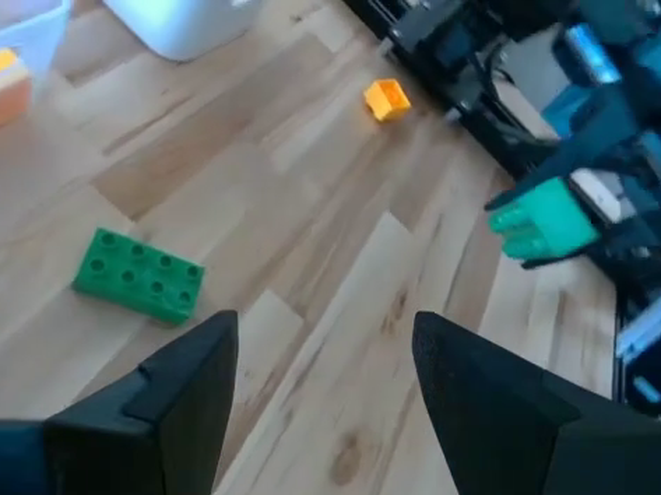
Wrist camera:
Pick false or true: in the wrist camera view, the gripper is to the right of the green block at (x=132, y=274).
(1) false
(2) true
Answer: (2)
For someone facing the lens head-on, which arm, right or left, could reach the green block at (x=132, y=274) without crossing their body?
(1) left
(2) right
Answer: (2)
